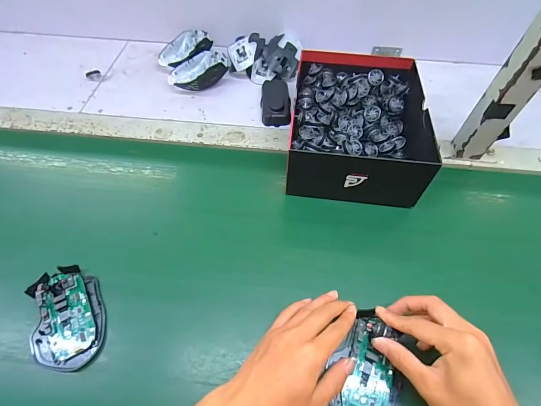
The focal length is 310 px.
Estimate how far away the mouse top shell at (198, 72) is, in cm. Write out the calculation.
Opposite edges: (171, 85), (225, 54)
True size ≈ 11.9 cm
Size in the image = √((225 − 171)² + (85 − 54)²) = 62 px
Distance from the camera = focal length × true size ÷ size in the image = 310 × 11.9 ÷ 62 = 59.5 cm
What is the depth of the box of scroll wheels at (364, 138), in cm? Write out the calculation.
Opposite edges: (364, 54), (364, 203)
True size ≈ 23.2 cm
Size in the image = 203 − 54 = 149 px
Distance from the camera = focal length × true size ÷ size in the image = 310 × 23.2 ÷ 149 = 48.3 cm
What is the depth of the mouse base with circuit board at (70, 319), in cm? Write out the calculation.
Opposite edges: (67, 265), (67, 372)
True size ≈ 12.1 cm
Size in the image = 372 − 265 = 107 px
Distance from the camera = focal length × true size ÷ size in the image = 310 × 12.1 ÷ 107 = 35.1 cm
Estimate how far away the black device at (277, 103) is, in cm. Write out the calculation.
Opposite edges: (275, 78), (275, 127)
True size ≈ 8.7 cm
Size in the image = 127 − 78 = 49 px
Distance from the camera = focal length × true size ÷ size in the image = 310 × 8.7 ÷ 49 = 55.0 cm
